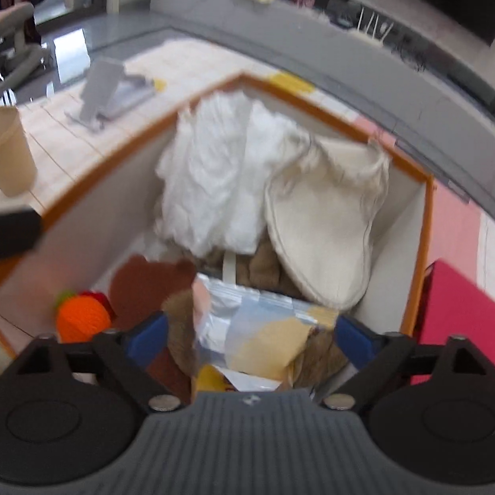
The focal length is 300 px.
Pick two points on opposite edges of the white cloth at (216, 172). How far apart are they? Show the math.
Real span ~ 8.5 cm
Edges: (165, 149), (263, 194)
Span in pixels = sqrt((263 - 165)**2 + (194 - 149)**2) = 108 px
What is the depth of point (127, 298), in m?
0.202
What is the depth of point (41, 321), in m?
0.176
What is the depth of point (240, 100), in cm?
19.7
